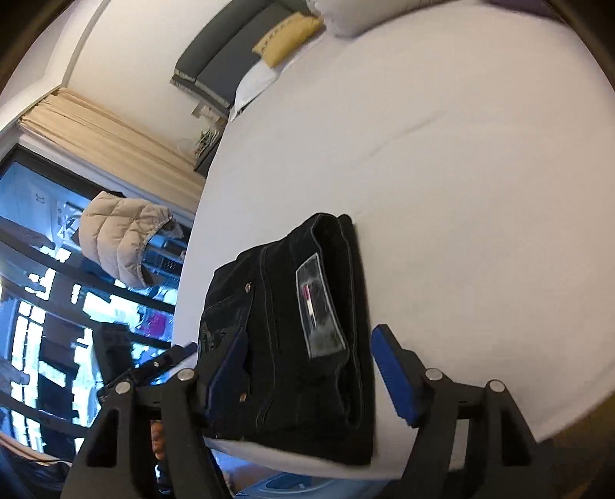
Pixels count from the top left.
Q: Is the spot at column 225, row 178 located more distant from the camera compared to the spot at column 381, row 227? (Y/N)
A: Y
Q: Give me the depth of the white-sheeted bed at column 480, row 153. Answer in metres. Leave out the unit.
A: 0.167
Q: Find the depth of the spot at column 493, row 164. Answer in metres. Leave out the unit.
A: 0.155
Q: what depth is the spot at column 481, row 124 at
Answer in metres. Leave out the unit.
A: 0.172
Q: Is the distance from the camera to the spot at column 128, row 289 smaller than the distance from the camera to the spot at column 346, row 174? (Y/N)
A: N
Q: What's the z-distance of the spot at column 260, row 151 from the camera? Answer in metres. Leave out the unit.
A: 0.570
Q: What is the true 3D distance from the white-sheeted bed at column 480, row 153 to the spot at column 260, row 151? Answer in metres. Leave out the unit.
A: 0.538
